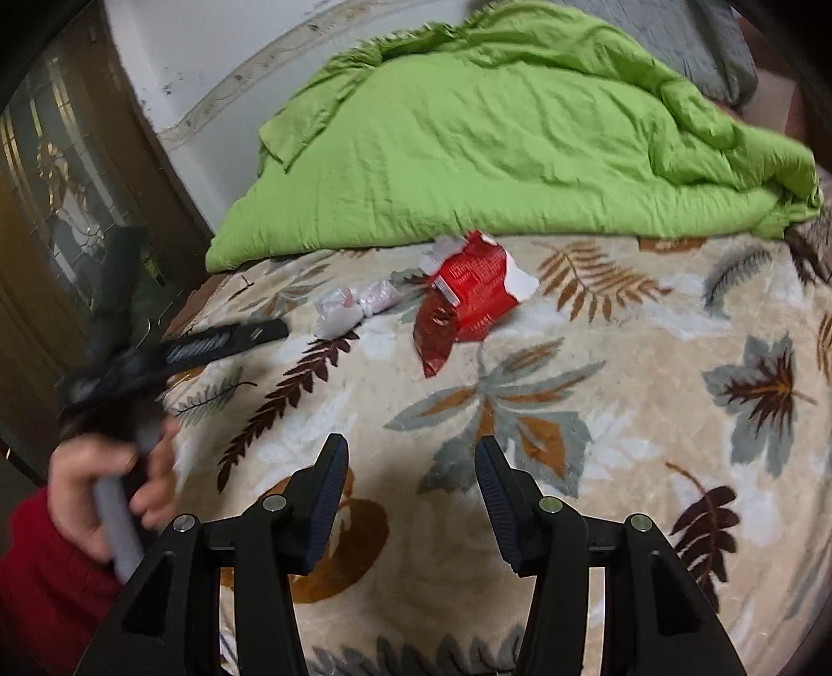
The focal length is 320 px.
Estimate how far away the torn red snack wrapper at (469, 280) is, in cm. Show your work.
True span ≈ 10.3 cm
Edges: (414, 330), (504, 249)
Span in pixels = √((504 - 414)² + (330 - 249)²) = 121 px
Depth = focal length · true span / span in pixels = 320 · 10.3 / 121 = 27.2 cm
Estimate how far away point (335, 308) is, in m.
0.315
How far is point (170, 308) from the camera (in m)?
0.863
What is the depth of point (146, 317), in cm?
78.3
